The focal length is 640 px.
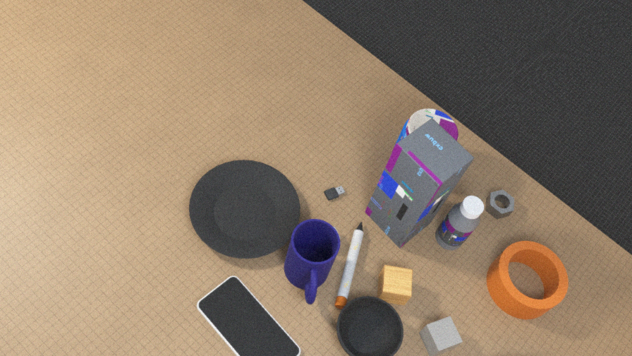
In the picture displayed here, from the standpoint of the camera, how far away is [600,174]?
194.4cm

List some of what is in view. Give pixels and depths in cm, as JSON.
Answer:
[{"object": "cube", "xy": [395, 285], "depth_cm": 88.1}, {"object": "mug", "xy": [313, 248], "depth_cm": 92.6}, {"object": "marker", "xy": [349, 268], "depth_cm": 91.1}]

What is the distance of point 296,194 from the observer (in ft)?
3.13

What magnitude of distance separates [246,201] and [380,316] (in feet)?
0.85

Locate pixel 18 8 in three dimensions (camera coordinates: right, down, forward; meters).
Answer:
(-0.502, -0.286, 1.077)

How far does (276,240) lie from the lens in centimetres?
91.7

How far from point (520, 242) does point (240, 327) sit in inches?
16.65

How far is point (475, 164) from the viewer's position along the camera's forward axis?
3.452 ft

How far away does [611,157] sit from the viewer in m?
1.98

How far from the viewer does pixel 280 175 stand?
967mm

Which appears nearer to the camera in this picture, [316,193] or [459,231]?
[459,231]

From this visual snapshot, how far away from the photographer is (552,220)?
1019 millimetres

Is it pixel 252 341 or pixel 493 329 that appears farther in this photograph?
pixel 493 329

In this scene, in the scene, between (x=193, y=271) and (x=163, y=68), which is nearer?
(x=193, y=271)

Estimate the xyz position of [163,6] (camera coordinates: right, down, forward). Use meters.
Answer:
(-0.269, -0.303, 1.126)

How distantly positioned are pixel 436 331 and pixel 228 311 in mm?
282

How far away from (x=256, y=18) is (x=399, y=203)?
0.47 meters

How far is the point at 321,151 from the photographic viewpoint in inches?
40.22
